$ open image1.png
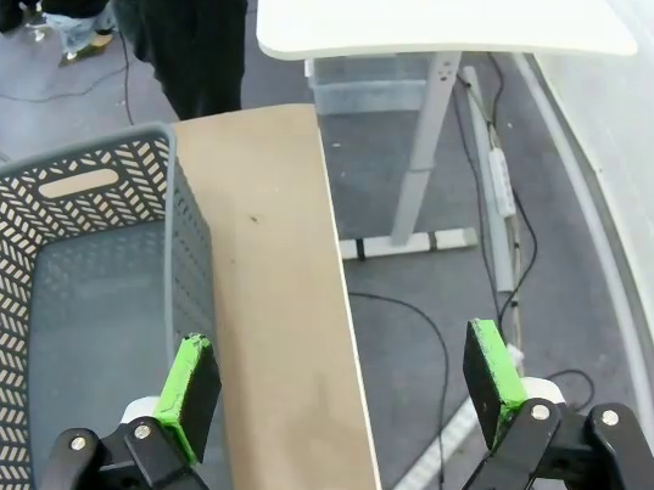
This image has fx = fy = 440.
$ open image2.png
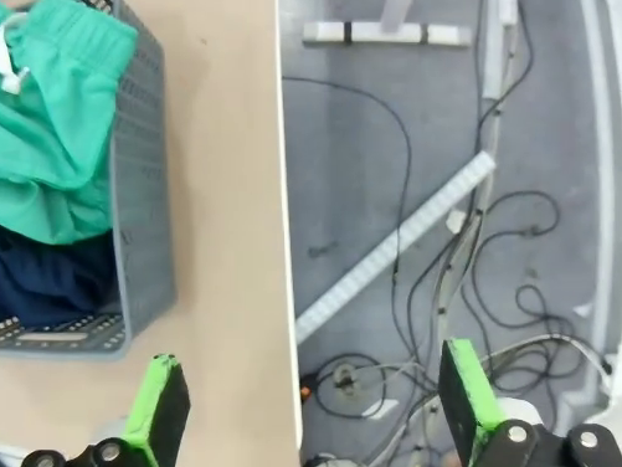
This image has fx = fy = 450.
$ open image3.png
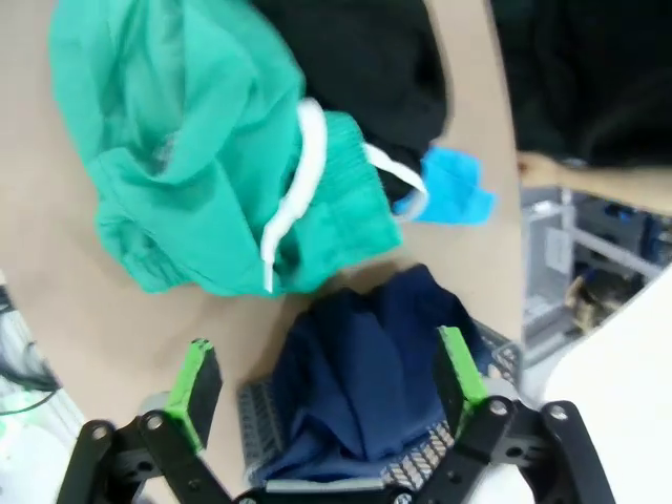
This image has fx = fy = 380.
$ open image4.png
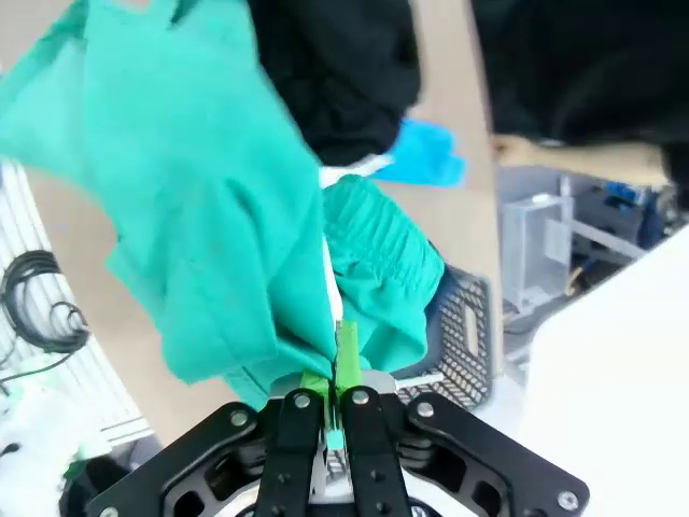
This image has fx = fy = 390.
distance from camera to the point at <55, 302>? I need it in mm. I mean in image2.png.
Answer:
376 mm
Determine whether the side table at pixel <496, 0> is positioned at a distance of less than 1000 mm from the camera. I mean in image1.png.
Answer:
yes
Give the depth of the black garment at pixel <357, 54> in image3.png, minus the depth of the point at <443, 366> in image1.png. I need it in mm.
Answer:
-813 mm
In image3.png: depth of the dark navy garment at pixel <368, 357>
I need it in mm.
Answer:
278 mm
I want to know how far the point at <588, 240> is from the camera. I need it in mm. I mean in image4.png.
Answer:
1819 mm
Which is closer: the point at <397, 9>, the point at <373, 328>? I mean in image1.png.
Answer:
the point at <397, 9>
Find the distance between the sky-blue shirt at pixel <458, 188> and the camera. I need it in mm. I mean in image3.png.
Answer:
382 mm
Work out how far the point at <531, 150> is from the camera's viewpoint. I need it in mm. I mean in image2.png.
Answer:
1088 mm
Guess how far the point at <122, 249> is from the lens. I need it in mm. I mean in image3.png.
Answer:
278 mm
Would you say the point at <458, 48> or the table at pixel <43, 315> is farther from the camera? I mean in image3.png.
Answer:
the point at <458, 48>
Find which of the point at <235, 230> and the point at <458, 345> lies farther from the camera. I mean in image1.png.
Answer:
the point at <458, 345>
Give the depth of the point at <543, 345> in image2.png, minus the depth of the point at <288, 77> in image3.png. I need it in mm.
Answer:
923 mm
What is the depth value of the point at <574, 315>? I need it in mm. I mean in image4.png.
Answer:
781 mm
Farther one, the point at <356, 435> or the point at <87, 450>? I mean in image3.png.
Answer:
the point at <356, 435>
